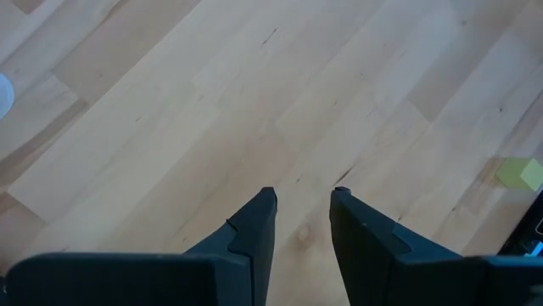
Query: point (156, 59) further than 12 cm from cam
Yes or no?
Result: yes
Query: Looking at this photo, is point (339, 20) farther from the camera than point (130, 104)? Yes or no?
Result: yes
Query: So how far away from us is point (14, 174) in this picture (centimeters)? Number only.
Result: 23.9
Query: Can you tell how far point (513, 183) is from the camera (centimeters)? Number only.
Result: 34.9
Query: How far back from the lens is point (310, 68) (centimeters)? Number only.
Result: 30.8
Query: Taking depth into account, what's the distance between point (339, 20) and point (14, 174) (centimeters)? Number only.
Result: 36.0
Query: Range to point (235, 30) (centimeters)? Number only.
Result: 28.9
